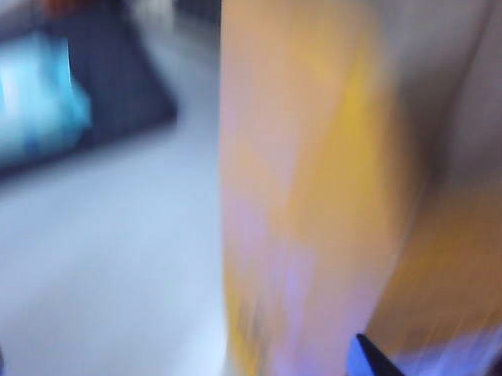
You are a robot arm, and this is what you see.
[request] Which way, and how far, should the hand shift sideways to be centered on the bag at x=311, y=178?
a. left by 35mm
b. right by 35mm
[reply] b. right by 35mm
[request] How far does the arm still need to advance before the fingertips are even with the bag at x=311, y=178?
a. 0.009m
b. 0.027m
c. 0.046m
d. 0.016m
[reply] c. 0.046m
